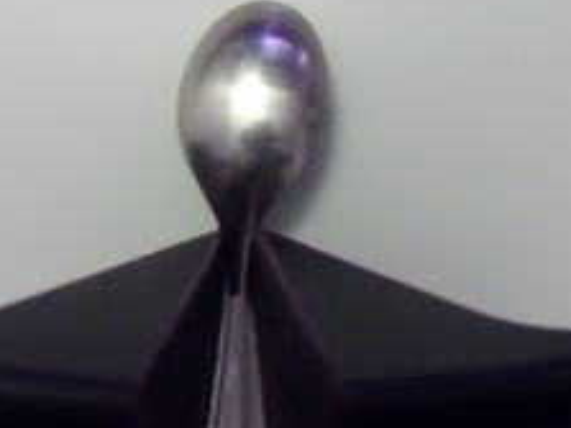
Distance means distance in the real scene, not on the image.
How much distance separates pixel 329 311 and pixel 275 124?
1.84 inches

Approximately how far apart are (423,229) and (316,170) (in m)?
0.025

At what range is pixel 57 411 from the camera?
0.039m

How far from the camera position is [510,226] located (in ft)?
0.385

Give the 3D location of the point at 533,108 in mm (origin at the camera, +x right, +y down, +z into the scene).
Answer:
(53, -20, 113)

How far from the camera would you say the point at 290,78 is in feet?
0.331

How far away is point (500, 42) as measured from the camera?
111mm

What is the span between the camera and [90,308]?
63mm

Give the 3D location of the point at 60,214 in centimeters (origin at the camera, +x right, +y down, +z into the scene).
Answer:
(-4.8, 0.1, 11.8)

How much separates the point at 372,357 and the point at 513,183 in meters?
0.081

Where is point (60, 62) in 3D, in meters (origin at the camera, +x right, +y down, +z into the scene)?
(-0.047, -0.031, 0.112)

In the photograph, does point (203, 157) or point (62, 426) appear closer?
point (62, 426)

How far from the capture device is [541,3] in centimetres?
11.0

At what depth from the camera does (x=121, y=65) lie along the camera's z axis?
0.368 ft

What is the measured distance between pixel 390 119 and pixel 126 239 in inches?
2.34

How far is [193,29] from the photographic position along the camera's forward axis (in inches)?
4.37

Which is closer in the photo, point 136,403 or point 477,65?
point 136,403

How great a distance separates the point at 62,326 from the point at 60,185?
0.224 feet

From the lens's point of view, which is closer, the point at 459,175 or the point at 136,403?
the point at 136,403

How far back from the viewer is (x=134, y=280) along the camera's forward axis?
76 millimetres
